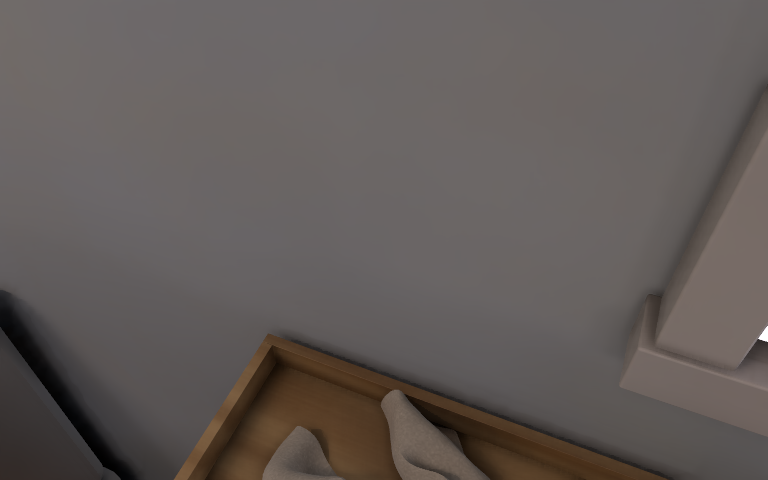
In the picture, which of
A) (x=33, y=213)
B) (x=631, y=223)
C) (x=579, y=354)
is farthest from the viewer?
(x=33, y=213)

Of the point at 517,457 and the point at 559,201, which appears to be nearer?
the point at 559,201

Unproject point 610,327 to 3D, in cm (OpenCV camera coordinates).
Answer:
(15.0, 5.8, 44.2)

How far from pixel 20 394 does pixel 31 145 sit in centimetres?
45.2

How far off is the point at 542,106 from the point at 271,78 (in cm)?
16.5

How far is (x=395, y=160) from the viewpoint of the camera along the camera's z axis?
16.29 inches

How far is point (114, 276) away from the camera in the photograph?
0.686 meters

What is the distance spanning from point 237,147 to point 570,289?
0.245 meters

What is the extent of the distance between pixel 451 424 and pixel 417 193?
24.1 centimetres

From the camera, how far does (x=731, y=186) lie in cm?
29.9

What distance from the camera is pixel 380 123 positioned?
0.397 metres

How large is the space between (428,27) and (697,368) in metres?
0.236

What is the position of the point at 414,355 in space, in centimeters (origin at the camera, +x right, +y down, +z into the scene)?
(2.6, 9.7, 56.3)

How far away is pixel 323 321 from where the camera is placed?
1.915 feet

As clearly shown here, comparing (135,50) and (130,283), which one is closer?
(135,50)

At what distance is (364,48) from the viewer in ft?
1.195

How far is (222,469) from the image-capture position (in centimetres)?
55.5

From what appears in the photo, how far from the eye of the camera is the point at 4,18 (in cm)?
46.8

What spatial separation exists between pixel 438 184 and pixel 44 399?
2.509 feet

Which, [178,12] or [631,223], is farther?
[178,12]

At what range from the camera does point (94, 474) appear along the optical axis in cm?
108.8

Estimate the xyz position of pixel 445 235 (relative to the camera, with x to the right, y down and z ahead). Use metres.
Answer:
(0.041, -0.003, 0.444)

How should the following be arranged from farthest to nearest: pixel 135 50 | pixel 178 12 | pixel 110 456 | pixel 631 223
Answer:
pixel 110 456
pixel 135 50
pixel 178 12
pixel 631 223
